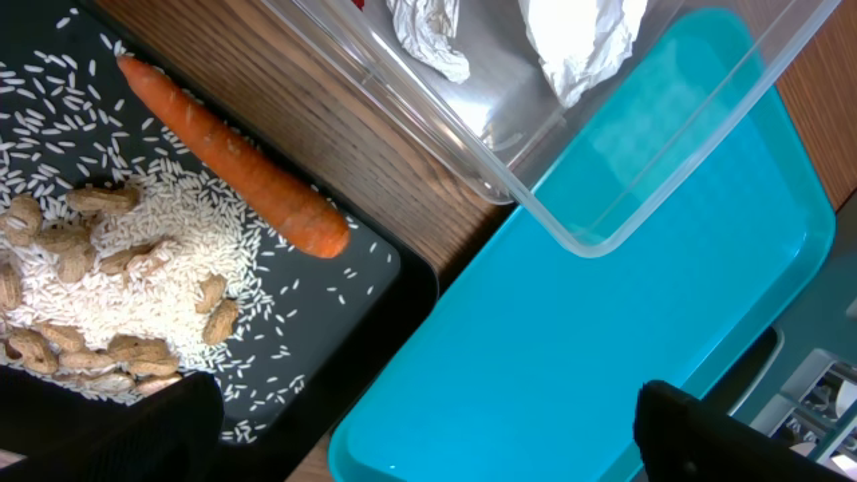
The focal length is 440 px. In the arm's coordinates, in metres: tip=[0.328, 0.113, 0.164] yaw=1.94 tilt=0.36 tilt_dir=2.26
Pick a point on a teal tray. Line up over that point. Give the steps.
Teal tray: at (498, 402)
Going straight down, the gripper lands at: (334, 218)
Offset right in the image: about 0.121 m
Offset up in the image: about -0.170 m
Image right, in the arm's axes = (cos(yaw), sin(yaw)) = (cos(1.94), sin(1.94)) = (-0.361, 0.933)
Image up, in the arm's axes = (-sin(yaw), cos(yaw)) = (-0.933, -0.361)
Move = offset right * image right + offset up * image up = 0.121 * (-0.361, 0.933) + (-0.170) * (-0.933, -0.361) = (0.115, 0.174) m
Target = tip + move = (0.328, 0.113) + (0.115, 0.174) = (0.443, 0.287) m
Distance to move = sqrt(0.115^2 + 0.174^2) = 0.209 m
Already lined up (within 0.02 m)? 0.209 >= 0.02, so no
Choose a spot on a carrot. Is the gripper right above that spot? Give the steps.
Carrot: at (287, 202)
Going straight down, the gripper lands at: (334, 218)
Offset right in the image: about -0.021 m
Offset up in the image: about 0.009 m
Image right, in the arm's axes = (cos(yaw), sin(yaw)) = (cos(1.94), sin(1.94)) = (-0.361, 0.933)
Image up, in the arm's axes = (-sin(yaw), cos(yaw)) = (-0.933, -0.361)
Move = offset right * image right + offset up * image up = -0.021 * (-0.361, 0.933) + 0.009 * (-0.933, -0.361) = (-0.001, -0.023) m
Target = tip + move = (0.328, 0.113) + (-0.001, -0.023) = (0.327, 0.090) m
Distance to move = sqrt((-0.001)^2 + (-0.023)^2) = 0.023 m
Lined up (within 0.02 m)? 0.023 >= 0.02, so no
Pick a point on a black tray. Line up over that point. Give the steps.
Black tray: at (263, 461)
Going straight down, the gripper lands at: (334, 218)
Offset right in the image: about -0.052 m
Offset up in the image: about -0.158 m
Image right, in the arm's axes = (cos(yaw), sin(yaw)) = (cos(1.94), sin(1.94)) = (-0.361, 0.933)
Image up, in the arm's axes = (-sin(yaw), cos(yaw)) = (-0.933, -0.361)
Move = offset right * image right + offset up * image up = -0.052 * (-0.361, 0.933) + (-0.158) * (-0.933, -0.361) = (0.166, 0.009) m
Target = tip + move = (0.328, 0.113) + (0.166, 0.009) = (0.494, 0.122) m
Distance to move = sqrt(0.166^2 + 0.009^2) = 0.166 m
Already lined up (within 0.02 m)? 0.166 >= 0.02, so no
